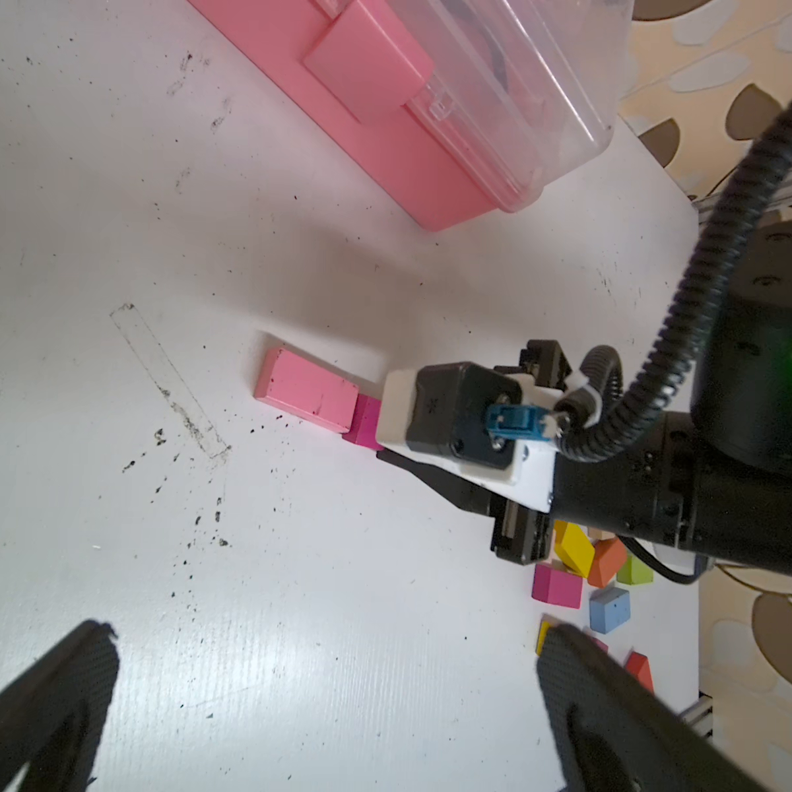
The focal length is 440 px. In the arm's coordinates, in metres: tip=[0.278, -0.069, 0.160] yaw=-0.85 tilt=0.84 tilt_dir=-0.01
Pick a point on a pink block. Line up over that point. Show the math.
Pink block: pixel (308, 391)
Where the gripper would land: (148, 540)
Gap right in the image ≈ 0.078 m
Gap up in the image ≈ 0.070 m
Image right, in the arm's axes = (cos(yaw), sin(yaw)) = (cos(-0.85), sin(-0.85)) = (0.660, -0.751)
Image up, in the arm's axes = (-sin(yaw), cos(yaw)) = (0.751, 0.660)
Move = gap right × image right + gap up × image up = 0.078 × (0.660, -0.751) + 0.070 × (0.751, 0.660) = (0.104, -0.012) m
New position = tip + move = (0.278, -0.069) + (0.104, -0.012) = (0.382, -0.081) m
Length of the move = √(0.104² + (-0.012)²) = 0.105 m
Lined up before moving (within 0.02 m)? 0.105 ≥ 0.02, so no
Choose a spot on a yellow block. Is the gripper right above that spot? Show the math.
Yellow block: pixel (572, 546)
Where the gripper would land: (148, 540)
Gap right in the image ≈ 0.375 m
Gap up in the image ≈ -0.044 m
Image right, in the arm's axes = (cos(yaw), sin(yaw)) = (cos(-0.85), sin(-0.85)) = (0.660, -0.751)
Image up, in the arm's axes = (-sin(yaw), cos(yaw)) = (0.751, 0.660)
Move = gap right × image right + gap up × image up = 0.375 × (0.660, -0.751) + (-0.044) × (0.751, 0.660) = (0.214, -0.311) m
New position = tip + move = (0.278, -0.069) + (0.214, -0.311) = (0.492, -0.380) m
Length of the move = √(0.214² + (-0.311)²) = 0.378 m
Lined up (within 0.02 m)? 0.378 ≥ 0.02, so no
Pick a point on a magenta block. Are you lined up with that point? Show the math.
Magenta block: pixel (559, 587)
Where the gripper would land: (148, 540)
Gap right in the image ≈ 0.350 m
Gap up in the image ≈ -0.076 m
Image right, in the arm's axes = (cos(yaw), sin(yaw)) = (cos(-0.85), sin(-0.85)) = (0.660, -0.751)
Image up, in the arm's axes = (-sin(yaw), cos(yaw)) = (0.751, 0.660)
Move = gap right × image right + gap up × image up = 0.350 × (0.660, -0.751) + (-0.076) × (0.751, 0.660) = (0.174, -0.313) m
New position = tip + move = (0.278, -0.069) + (0.174, -0.313) = (0.452, -0.382) m
Length of the move = √(0.174² + (-0.313)²) = 0.358 m
Lined up (within 0.02 m)? 0.358 ≥ 0.02, so no
